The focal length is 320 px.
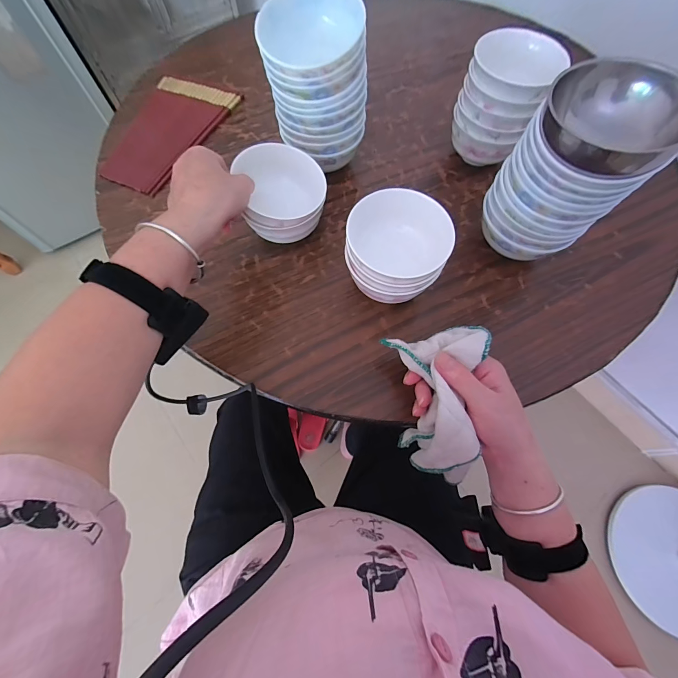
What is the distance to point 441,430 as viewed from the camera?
0.941ft

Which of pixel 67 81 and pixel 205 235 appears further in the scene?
pixel 67 81

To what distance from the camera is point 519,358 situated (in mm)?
377

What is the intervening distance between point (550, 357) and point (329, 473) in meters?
0.776

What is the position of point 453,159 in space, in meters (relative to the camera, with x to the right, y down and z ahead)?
(0.174, -0.272, 0.484)

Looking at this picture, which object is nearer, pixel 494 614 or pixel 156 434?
pixel 494 614

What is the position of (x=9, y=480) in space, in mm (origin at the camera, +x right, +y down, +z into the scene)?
(-179, 77, 173)

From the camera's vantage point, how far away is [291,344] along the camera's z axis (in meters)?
0.371

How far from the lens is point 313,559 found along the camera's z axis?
0.243 metres

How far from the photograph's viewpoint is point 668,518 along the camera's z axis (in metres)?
0.918

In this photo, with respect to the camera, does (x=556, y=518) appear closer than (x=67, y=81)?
Yes

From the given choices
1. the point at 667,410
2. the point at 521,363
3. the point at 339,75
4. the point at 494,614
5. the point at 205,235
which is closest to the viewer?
the point at 494,614

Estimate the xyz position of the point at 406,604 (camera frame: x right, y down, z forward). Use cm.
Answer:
(4.0, 15.7, 18.9)

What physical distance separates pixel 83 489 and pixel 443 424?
266 millimetres

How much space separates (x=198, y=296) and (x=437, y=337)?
287 mm

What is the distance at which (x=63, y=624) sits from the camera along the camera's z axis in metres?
0.141

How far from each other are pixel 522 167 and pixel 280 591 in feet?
1.340

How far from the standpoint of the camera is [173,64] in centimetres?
56.8

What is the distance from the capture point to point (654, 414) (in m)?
0.963

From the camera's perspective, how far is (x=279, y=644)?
0.553 ft

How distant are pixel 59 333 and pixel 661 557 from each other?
148.9 centimetres

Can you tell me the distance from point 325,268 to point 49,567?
347 millimetres

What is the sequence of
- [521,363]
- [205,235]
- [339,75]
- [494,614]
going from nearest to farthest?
[494,614] < [205,235] < [339,75] < [521,363]
